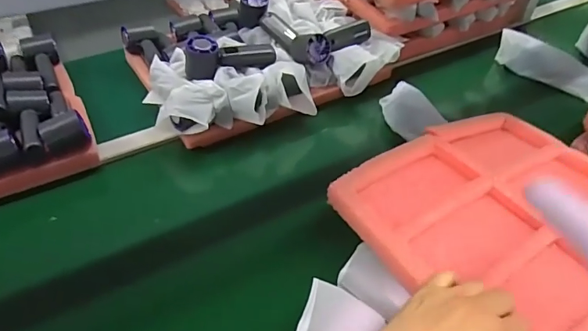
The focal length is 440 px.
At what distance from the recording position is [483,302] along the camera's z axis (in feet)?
1.192

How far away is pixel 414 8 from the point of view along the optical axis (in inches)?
33.87

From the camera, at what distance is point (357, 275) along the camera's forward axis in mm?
462

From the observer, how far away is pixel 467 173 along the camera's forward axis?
525mm

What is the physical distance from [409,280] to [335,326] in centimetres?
8.3

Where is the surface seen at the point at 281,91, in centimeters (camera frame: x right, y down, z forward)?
(-2.2, -12.2, 72.9)

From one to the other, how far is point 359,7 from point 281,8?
0.164 meters

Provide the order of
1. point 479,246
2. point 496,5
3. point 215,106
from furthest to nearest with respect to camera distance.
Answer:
point 496,5
point 215,106
point 479,246

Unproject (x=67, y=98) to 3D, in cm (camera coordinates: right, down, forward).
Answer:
(-39.3, -11.5, 75.4)

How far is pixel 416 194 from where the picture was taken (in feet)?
1.634

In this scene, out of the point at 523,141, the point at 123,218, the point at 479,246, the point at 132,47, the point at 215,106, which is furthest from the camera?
the point at 132,47

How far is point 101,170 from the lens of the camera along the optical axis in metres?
0.727

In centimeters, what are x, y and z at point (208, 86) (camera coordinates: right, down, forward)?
(-13.8, -12.7, 70.4)

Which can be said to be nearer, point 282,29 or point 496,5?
point 282,29

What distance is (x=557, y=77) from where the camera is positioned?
0.856 m

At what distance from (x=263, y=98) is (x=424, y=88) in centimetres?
55.7

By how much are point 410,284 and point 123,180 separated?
53.1 centimetres

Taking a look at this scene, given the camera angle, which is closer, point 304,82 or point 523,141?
point 523,141

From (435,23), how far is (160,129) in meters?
0.583

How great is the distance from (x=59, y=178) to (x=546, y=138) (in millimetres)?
715

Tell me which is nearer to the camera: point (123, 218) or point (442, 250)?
point (442, 250)

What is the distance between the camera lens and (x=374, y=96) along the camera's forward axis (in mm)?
858

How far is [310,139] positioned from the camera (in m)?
0.803
